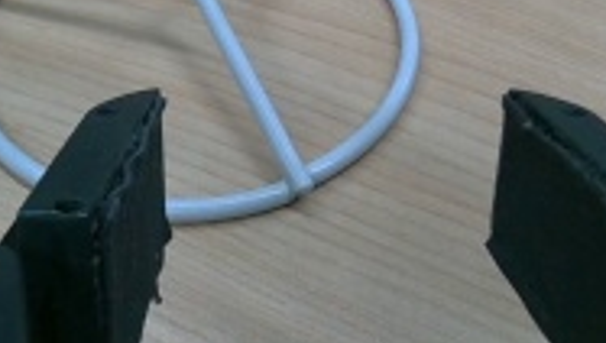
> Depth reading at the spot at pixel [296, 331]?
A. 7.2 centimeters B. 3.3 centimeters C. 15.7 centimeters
C
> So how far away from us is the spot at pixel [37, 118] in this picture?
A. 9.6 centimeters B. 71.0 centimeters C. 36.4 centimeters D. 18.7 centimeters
D
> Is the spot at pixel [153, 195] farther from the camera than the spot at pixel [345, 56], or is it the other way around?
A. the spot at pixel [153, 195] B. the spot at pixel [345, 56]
B
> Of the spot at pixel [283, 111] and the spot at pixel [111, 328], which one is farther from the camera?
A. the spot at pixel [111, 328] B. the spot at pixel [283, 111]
B
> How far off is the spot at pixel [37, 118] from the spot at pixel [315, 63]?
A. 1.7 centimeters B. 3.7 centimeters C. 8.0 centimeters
C
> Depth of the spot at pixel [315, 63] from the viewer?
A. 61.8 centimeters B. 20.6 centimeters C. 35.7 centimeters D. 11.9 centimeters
B
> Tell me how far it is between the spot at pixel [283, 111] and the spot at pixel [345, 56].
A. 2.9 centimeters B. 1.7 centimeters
A
